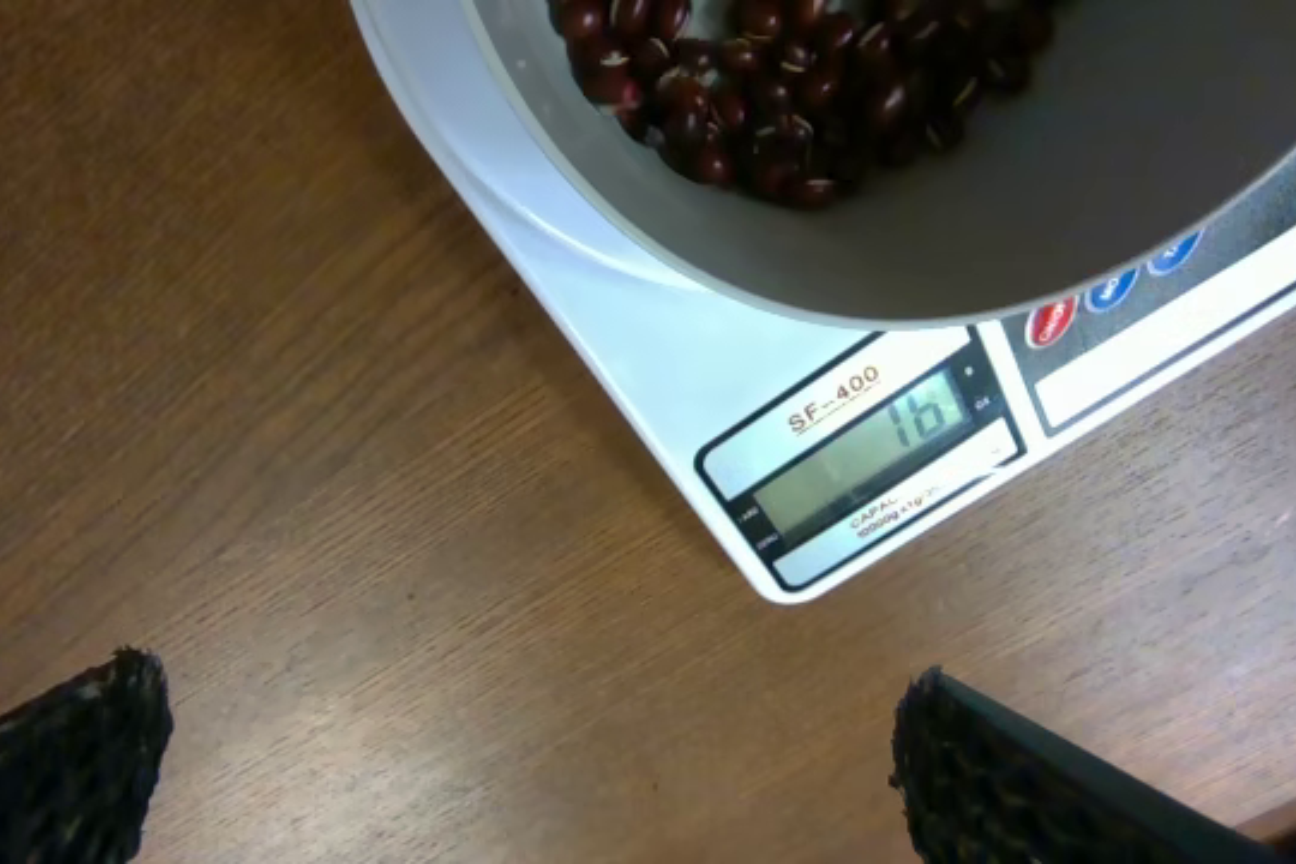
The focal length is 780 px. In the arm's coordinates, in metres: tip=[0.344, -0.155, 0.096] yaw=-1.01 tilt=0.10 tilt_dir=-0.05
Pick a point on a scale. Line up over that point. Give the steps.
Scale: at (829, 433)
Going straight down, the gripper lands at: (518, 414)
Gap right in the picture ≈ 0.072 m
Gap up in the picture ≈ 0.001 m
Picture right, in the arm's axes = (cos(yaw), sin(yaw)) = (cos(-1.01), sin(-1.01)) = (0.532, -0.847)
Picture up, in the arm's axes = (-sin(yaw), cos(yaw)) = (0.847, 0.532)
Move = gap right × picture right + gap up × picture up = 0.072 × (0.532, -0.847) + 0.001 × (0.847, 0.532) = (0.039, -0.060) m
Target = tip + move = (0.344, -0.155) + (0.039, -0.060) = (0.383, -0.215) m
Length of the move = √(0.039² + (-0.060)²) = 0.072 m
Lined up before moving (within 0.02 m)? 0.072 ≥ 0.02, so no
